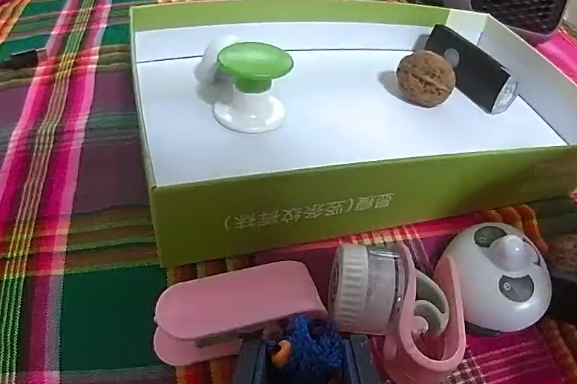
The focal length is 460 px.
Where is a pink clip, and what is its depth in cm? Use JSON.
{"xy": [236, 311], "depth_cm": 11.7}
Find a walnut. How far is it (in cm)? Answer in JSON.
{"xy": [425, 78], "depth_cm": 22.0}
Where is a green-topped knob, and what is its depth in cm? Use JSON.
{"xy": [248, 81], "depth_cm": 18.4}
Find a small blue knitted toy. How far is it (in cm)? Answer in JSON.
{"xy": [307, 359], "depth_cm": 10.7}
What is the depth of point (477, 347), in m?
0.144
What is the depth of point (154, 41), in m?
0.221
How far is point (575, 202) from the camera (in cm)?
20.0
